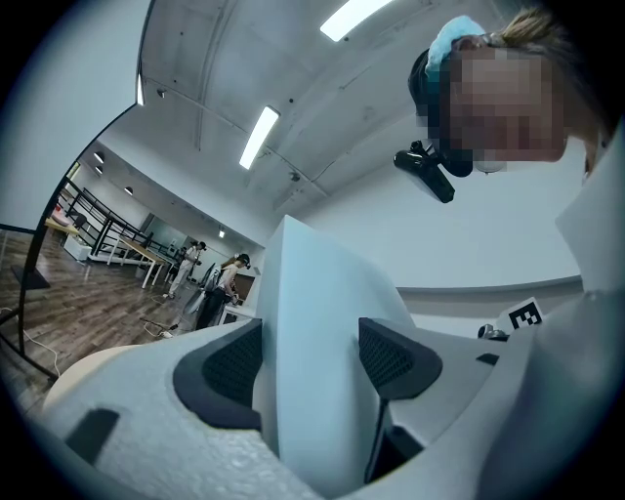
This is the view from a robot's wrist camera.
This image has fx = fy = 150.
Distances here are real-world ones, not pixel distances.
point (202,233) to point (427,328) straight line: 23 feet
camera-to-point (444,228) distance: 3 feet
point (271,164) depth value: 8 feet
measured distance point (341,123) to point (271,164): 5 feet
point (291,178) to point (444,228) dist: 7 feet
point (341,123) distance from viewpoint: 5 feet
